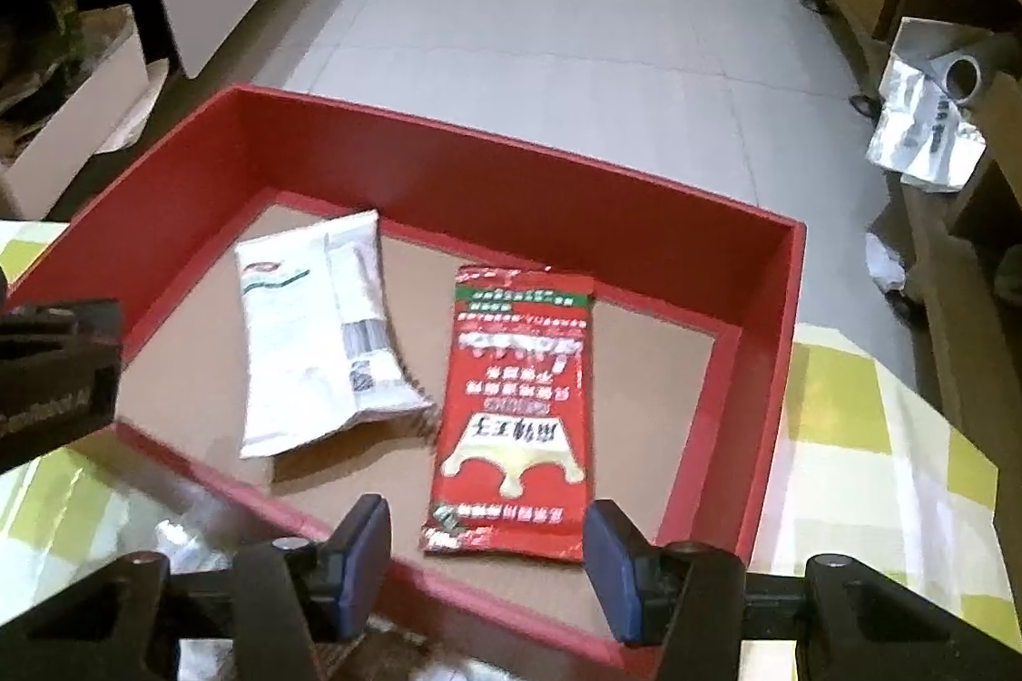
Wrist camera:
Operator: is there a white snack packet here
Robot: yes
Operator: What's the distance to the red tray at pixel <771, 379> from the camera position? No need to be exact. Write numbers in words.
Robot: twenty centimetres
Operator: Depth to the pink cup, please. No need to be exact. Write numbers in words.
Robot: not in this picture
